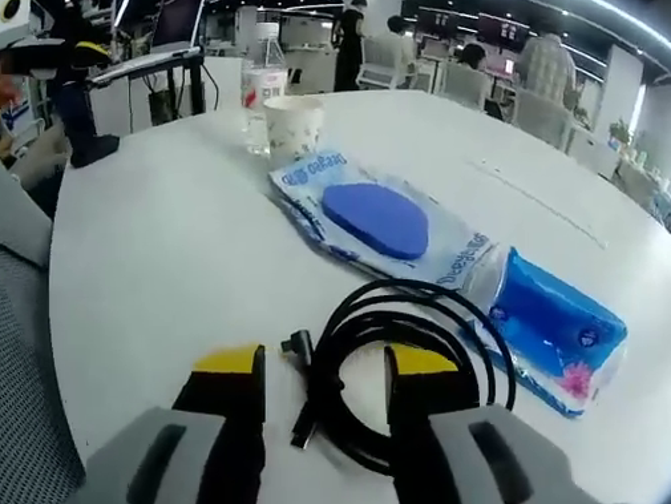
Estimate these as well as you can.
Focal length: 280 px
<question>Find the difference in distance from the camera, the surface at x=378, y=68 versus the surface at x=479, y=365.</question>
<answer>225.0 centimetres</answer>
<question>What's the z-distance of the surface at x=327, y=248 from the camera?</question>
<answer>22.1 centimetres</answer>
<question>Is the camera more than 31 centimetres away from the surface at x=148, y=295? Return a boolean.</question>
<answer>False</answer>
